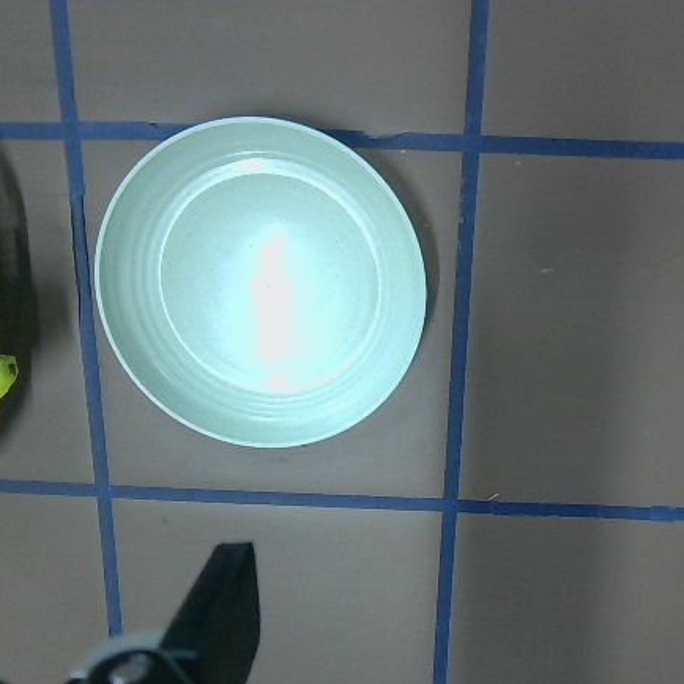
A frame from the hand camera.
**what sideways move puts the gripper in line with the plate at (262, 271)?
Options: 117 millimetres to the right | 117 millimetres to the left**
117 millimetres to the left

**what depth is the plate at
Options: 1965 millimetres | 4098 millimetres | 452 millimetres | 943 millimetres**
452 millimetres

